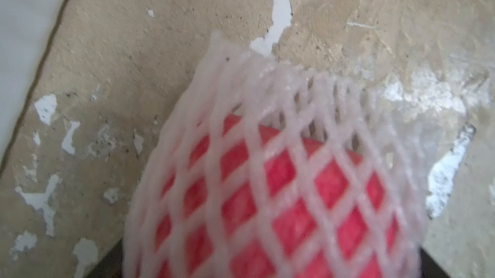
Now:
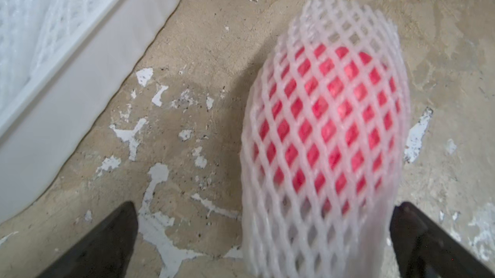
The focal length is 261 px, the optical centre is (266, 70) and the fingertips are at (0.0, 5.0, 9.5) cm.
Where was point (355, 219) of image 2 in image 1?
out of view
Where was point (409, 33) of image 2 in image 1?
out of view
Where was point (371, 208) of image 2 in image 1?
out of view
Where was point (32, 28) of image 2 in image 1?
out of view
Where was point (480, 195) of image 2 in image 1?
out of view
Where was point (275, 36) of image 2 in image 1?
[221, 22]
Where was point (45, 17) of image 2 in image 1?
out of view
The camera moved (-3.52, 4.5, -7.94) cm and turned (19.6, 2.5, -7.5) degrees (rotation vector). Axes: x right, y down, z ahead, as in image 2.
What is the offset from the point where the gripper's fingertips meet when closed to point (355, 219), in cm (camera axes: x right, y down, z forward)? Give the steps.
In image 1: out of view, so can't triangulate
Depth ≈ 9.6 cm
Right of the camera ≈ 3.3 cm
Down from the camera ≈ 5.2 cm
Offset = (right, down, depth) - fingertips = (3.3, 5.2, 9.6) - (0.0, 5.0, 9.5) = (3.3, 0.2, 0.1) cm
Would closing now pinch that exact spot? maybe
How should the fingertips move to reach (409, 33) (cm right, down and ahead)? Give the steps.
In image 1: out of view, so can't triangulate
Depth ≈ 21.1 cm
Right of the camera ≈ 11.6 cm
Down from the camera ≈ -2.8 cm
Offset = (right, down, depth) - fingertips = (11.6, -2.8, 21.1) - (0.0, 5.0, 9.5) = (11.6, -7.8, 11.6) cm
Would closing now pinch that exact spot? no
